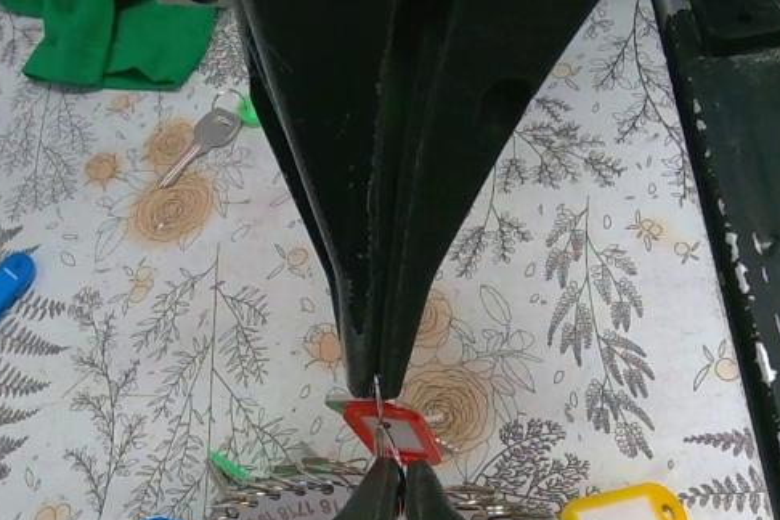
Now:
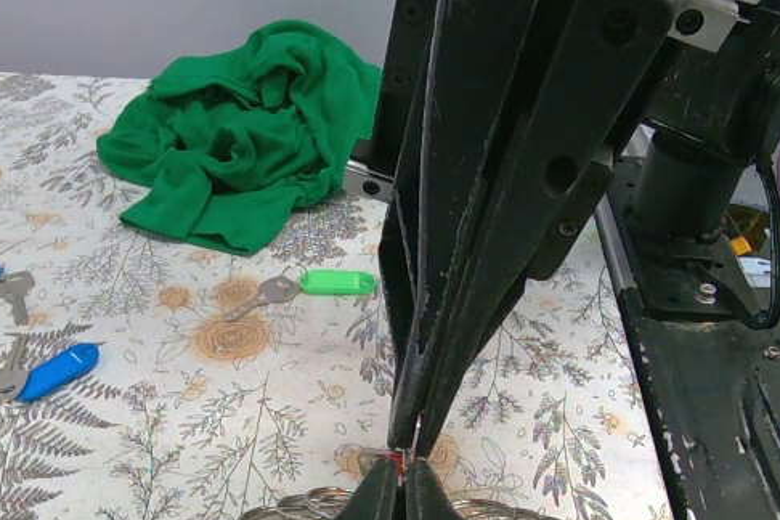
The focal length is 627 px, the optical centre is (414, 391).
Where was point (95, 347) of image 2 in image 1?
[28, 255]
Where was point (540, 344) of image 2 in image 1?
[551, 132]
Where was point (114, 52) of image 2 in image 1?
out of view
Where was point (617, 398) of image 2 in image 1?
[659, 194]
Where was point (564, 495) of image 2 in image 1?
[588, 348]
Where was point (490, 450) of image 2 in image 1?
[490, 301]
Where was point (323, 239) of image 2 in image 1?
hidden
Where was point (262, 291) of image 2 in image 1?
[198, 135]
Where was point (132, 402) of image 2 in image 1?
[78, 315]
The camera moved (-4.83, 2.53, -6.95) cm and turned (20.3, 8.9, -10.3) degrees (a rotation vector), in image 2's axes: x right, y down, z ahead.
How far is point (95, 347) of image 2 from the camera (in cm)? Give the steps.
Match in image 1: (28, 255)
Lens distortion: small
Corrected for the turn = (28, 255) rotated by (-20.3, -8.9, 10.3) degrees = (-91, 395)
Shift in x = -91 - 95 = -186 px
Pixels from centre = -91 - 414 = -505 px
Depth = (focal length * move right - pixels from centre * move ahead) / shift = (627 * (-4.83) - (-505) * (-6.95)) / (-186) = (-3028.41 - 3509.75) / (-186) = -6538.16 / (-186) = 35.2 cm
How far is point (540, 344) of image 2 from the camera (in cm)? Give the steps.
Match in image 1: (551, 132)
Lens distortion: small
Corrected for the turn = (551, 132) rotated by (-20.3, -8.9, 10.3) degrees = (466, 387)
Shift in x = 466 - 540 = -74 px
Pixels from centre = 466 - 414 = 52 px
Depth = (focal length * move right - pixels from centre * move ahead) / shift = (627 * (-4.83) - 52 * (-6.95)) / (-74) = (-3028.41 - (-361.4)) / (-74) = -2667.01 / (-74) = 36.0 cm
